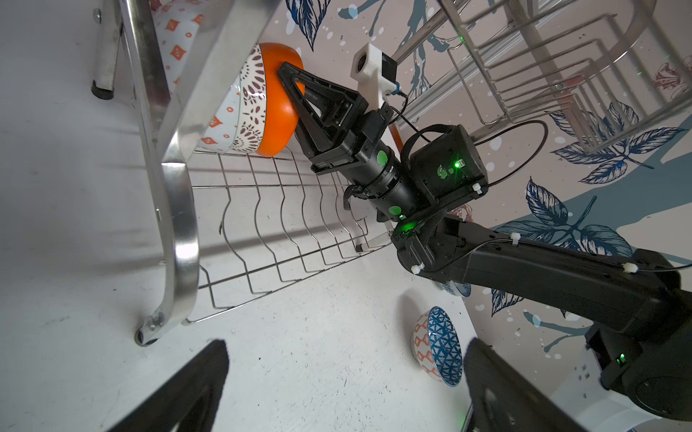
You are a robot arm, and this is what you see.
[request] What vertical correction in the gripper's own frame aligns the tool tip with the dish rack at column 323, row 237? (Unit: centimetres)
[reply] 12.2 down
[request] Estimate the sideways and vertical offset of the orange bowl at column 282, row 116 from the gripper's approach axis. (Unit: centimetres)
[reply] 5.6 left, 6.0 up
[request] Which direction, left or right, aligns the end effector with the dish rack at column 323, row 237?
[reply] left
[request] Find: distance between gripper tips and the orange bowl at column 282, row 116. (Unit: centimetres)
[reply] 19.9
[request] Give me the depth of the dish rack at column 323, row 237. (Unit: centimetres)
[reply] 38.8
